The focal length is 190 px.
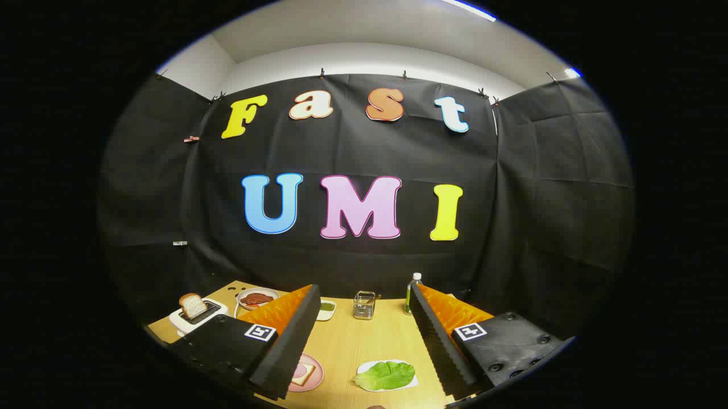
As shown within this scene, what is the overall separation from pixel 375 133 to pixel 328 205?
1.535 feet

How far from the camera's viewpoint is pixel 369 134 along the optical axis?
0.85 metres

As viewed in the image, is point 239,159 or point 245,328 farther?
point 239,159

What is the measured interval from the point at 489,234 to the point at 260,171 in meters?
1.29

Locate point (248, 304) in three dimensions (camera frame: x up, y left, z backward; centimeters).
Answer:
(-45.6, 52.0, -58.3)

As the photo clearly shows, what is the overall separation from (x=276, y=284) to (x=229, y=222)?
0.46m

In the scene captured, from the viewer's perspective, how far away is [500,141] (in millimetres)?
894

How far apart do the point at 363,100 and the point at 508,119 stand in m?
0.95

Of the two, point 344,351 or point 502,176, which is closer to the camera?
point 344,351

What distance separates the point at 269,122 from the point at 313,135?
0.996 feet

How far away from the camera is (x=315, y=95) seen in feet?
2.71

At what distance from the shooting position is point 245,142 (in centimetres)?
80.3

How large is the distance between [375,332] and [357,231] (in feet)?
1.65

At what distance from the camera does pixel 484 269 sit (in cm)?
86.3

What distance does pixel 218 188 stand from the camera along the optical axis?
796 mm

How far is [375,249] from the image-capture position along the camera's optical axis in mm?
851

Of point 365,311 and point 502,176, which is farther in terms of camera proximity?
point 502,176

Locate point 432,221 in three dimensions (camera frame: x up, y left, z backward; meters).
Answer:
(-0.051, -0.306, -0.869)

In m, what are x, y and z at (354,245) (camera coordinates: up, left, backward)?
(-0.174, 0.068, -0.843)

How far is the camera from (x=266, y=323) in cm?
7.5

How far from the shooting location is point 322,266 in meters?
0.84

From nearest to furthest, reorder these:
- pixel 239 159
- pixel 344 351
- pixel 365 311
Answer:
pixel 344 351 < pixel 365 311 < pixel 239 159

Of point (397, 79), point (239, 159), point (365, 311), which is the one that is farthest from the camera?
point (397, 79)
